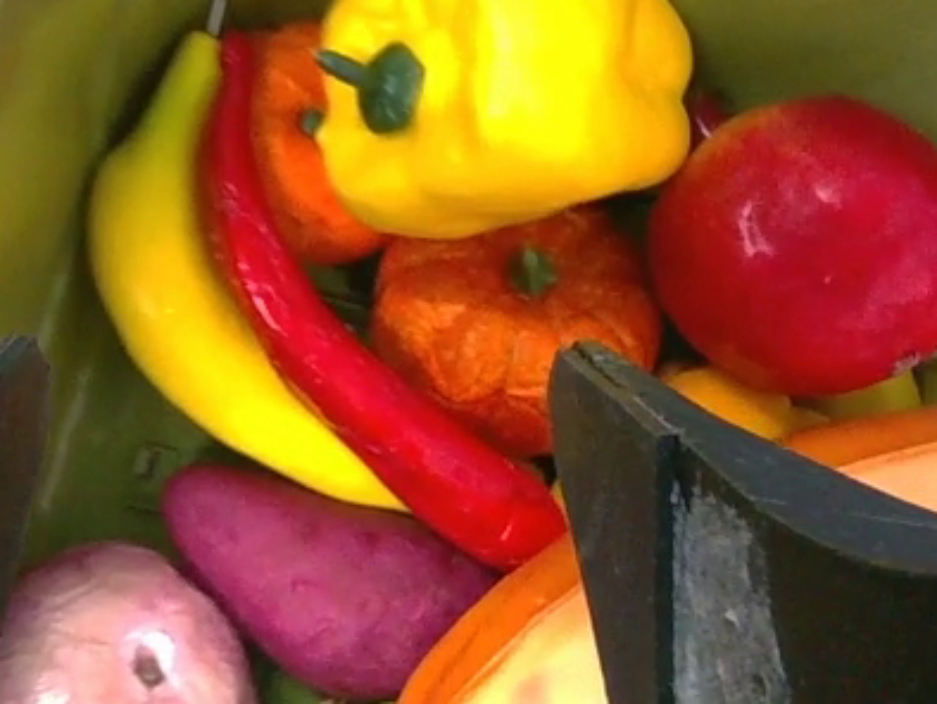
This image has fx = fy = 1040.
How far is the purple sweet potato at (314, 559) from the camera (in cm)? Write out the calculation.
Physical size ≈ 4.3 cm
Edge pixels: (260, 645), (350, 505)
Size in pixels = √((350 - 260)² + (645 - 505)²) = 166 px
Depth = focal length · physical size / size in pixels = 1040 · 4.3 / 166 = 26.9 cm
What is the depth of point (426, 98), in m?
0.227
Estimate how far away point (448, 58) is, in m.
0.224
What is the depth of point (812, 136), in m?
0.243
